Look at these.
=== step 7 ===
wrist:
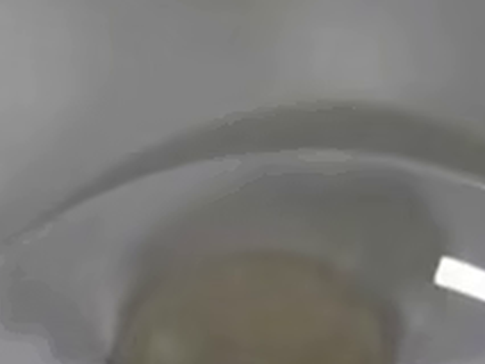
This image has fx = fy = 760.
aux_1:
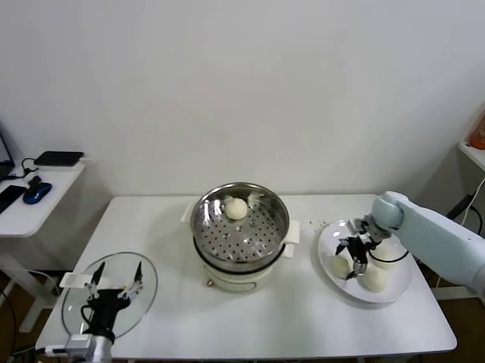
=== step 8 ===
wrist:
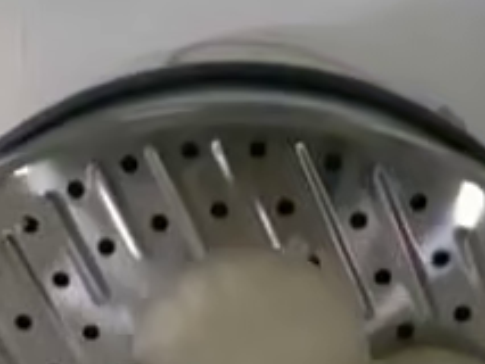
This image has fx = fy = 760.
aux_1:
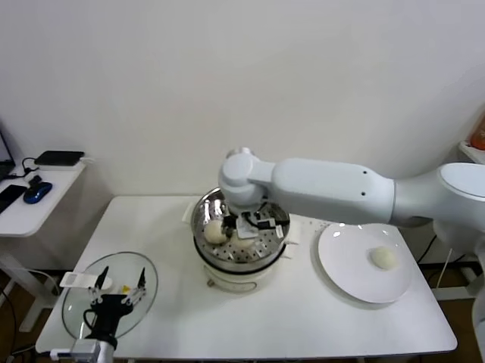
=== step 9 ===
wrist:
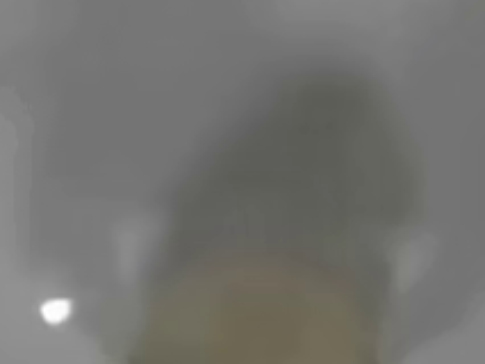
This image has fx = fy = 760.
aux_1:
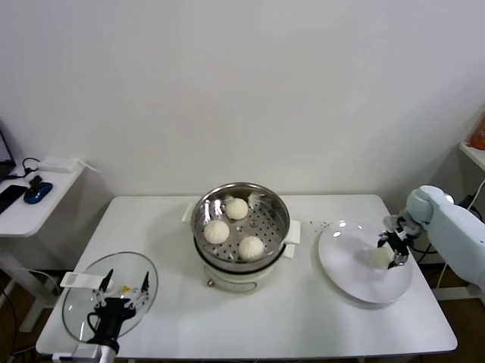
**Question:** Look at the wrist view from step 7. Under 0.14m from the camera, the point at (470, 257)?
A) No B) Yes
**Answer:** A)

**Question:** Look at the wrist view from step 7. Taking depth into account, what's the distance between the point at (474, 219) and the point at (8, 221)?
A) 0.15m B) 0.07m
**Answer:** A)

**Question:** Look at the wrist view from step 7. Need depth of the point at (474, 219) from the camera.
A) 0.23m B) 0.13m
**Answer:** A)

